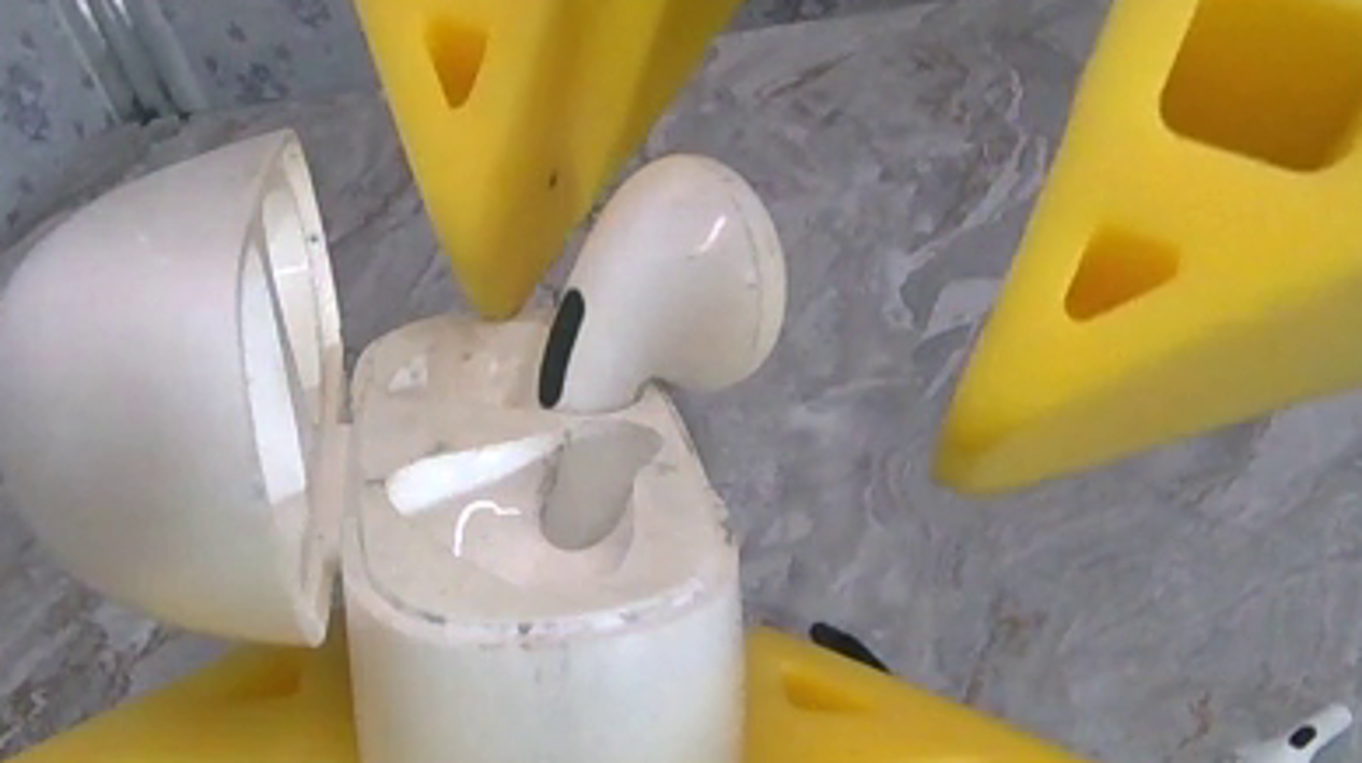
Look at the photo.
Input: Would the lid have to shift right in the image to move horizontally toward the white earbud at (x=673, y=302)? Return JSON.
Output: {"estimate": "yes"}
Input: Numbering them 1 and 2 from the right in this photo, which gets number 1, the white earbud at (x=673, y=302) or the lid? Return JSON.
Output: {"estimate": "the white earbud"}
